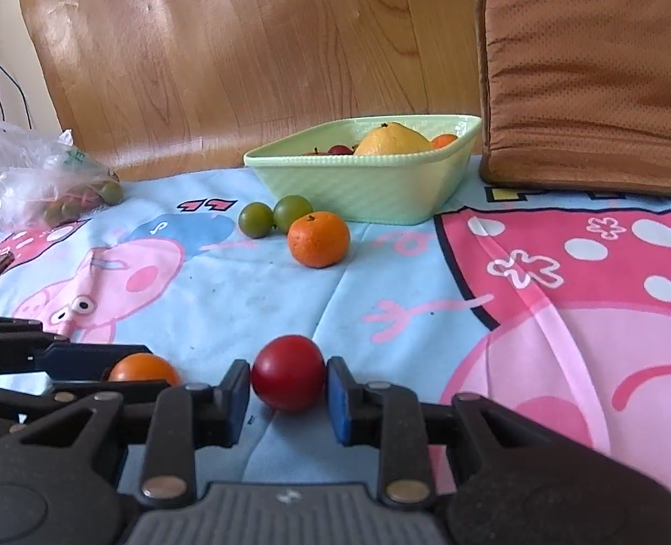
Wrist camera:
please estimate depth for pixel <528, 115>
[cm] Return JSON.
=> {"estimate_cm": 41.3}
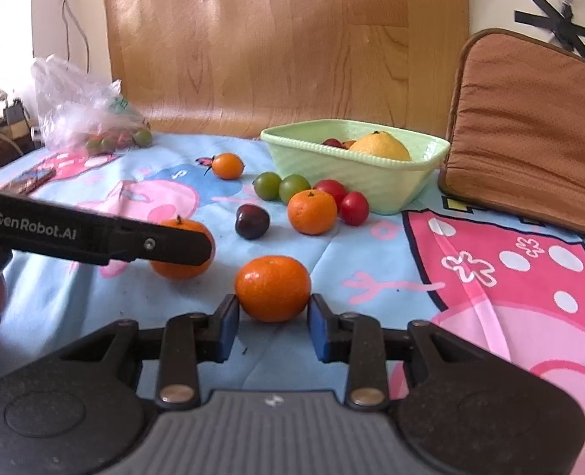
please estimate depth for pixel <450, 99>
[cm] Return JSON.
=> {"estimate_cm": 41.2}
